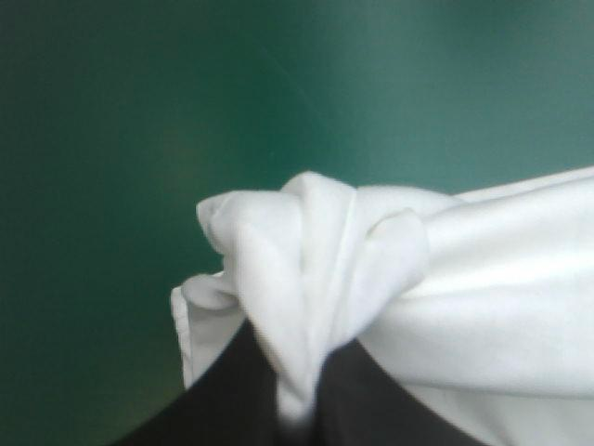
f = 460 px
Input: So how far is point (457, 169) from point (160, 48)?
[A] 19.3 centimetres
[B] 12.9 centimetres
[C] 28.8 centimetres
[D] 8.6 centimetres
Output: A
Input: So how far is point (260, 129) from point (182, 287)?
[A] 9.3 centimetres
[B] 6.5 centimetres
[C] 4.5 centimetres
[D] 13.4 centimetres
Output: A
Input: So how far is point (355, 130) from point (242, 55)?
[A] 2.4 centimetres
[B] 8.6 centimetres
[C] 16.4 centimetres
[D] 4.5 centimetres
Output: B
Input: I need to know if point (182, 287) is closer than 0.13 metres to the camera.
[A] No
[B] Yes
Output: A
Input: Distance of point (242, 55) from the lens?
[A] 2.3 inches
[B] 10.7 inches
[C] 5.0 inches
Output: B
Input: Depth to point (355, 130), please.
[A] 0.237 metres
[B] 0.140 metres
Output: A
